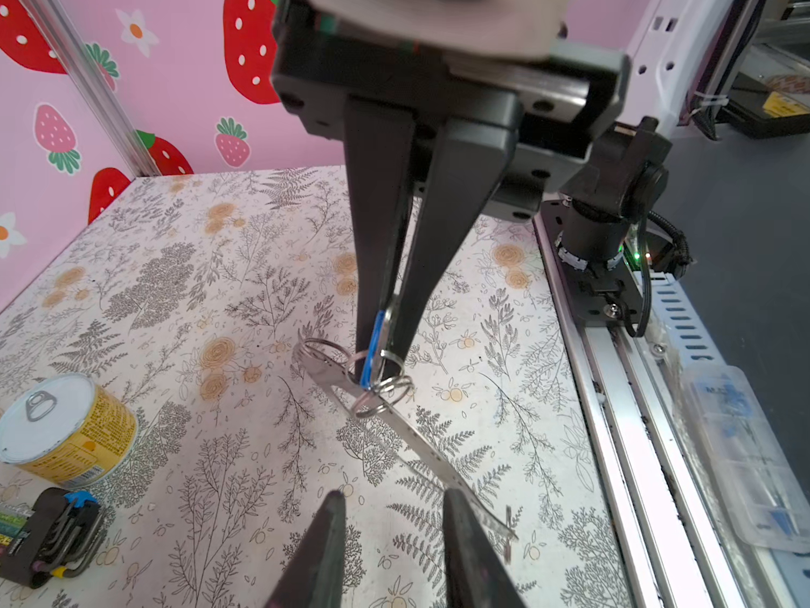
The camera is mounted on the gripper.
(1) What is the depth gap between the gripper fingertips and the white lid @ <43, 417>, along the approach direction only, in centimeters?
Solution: roughly 16.8 cm
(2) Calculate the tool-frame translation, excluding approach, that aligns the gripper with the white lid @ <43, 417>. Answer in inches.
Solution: left: 11.4 in, then down: 4.9 in
